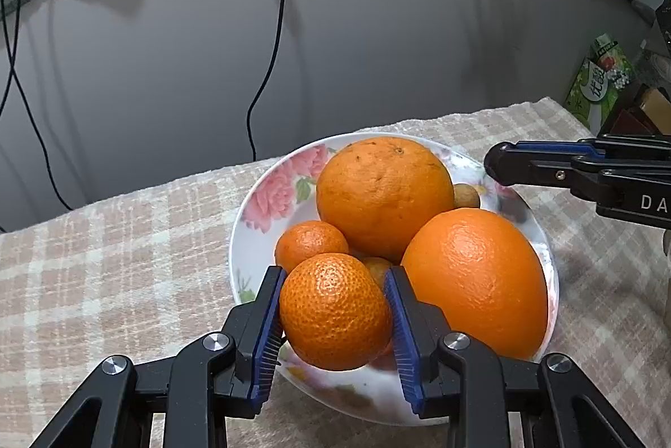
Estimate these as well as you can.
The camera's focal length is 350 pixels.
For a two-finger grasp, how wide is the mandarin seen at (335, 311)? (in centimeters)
3.2 cm, roughly.

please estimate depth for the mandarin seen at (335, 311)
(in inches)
About 3.7 in.

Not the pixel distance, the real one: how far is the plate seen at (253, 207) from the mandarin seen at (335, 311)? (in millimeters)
The distance is about 96 mm.

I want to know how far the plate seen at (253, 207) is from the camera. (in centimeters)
Estimated at 17.6 cm.

